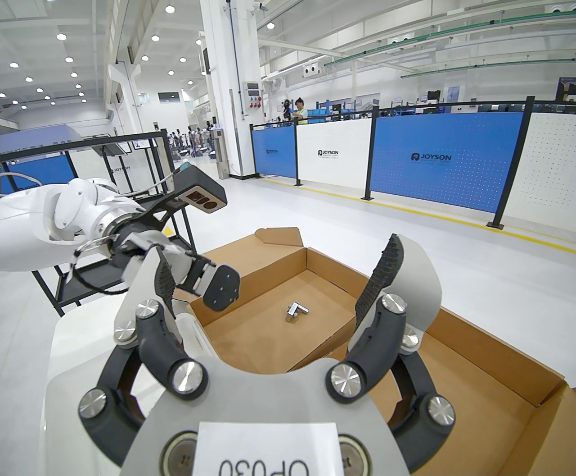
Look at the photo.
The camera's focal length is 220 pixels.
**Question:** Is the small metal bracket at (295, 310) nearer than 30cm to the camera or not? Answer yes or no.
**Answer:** no

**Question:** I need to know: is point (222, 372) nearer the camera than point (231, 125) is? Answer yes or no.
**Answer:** yes

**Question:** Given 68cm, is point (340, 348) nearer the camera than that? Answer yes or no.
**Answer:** yes

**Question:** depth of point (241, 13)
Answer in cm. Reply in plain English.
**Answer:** 298.8cm from the camera.

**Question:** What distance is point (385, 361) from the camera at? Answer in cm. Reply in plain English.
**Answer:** It's 6.4cm away.

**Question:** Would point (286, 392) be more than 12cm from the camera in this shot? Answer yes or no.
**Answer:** no

